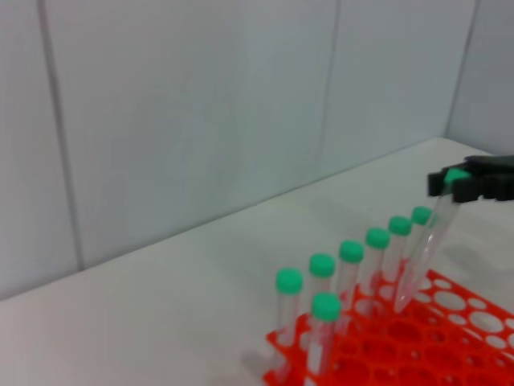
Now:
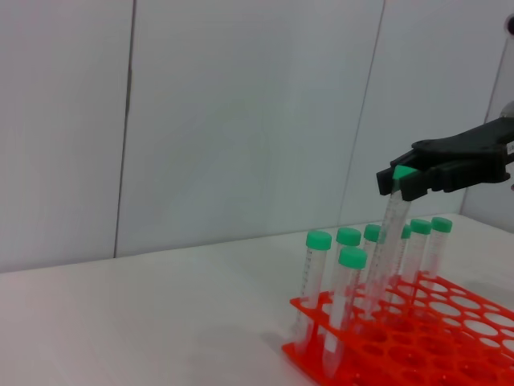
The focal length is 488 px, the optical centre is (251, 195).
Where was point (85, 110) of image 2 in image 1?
[10, 135]
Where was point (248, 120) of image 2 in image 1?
[205, 98]
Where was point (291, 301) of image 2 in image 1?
[268, 336]
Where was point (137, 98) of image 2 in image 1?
[70, 107]
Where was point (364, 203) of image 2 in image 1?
[343, 151]
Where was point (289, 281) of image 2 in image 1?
[268, 271]
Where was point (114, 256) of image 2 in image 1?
[80, 267]
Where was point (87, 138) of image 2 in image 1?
[21, 164]
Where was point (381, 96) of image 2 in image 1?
[356, 35]
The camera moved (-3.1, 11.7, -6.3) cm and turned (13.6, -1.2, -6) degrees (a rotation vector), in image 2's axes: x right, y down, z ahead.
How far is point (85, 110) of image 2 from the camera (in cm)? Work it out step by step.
Same point in image 1: (10, 135)
Lens distortion: small
With the camera's turn undone = (10, 135) rotated by (-13.6, 1.2, 6) degrees = (26, 227)
Disparity in y = 227 − 110 = 117 px
Pixels from centre = 227 − 195 = 32 px
Depth = (focal length × move down − pixels from centre × move ahead) ÷ disparity = (488 × 11.7 − 32 × (-6.3)) ÷ 117 = (5709.6 − (-201.6)) ÷ 117 = 5911.2 ÷ 117 = 50.5 cm
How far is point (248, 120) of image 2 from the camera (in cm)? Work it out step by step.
Same point in image 1: (205, 98)
Lens distortion: small
With the camera's turn undone = (205, 98) rotated by (-13.6, 1.2, 6) degrees = (220, 211)
Disparity in y = 211 − 120 = 91 px
Pixels from centre = 211 − 195 = 16 px
Depth = (focal length × move down − pixels from centre × move ahead) ÷ disparity = (488 × 11.7 − 16 × (-6.3)) ÷ 91 = (5709.6 − (-100.8)) ÷ 91 = 5810.4 ÷ 91 = 63.9 cm
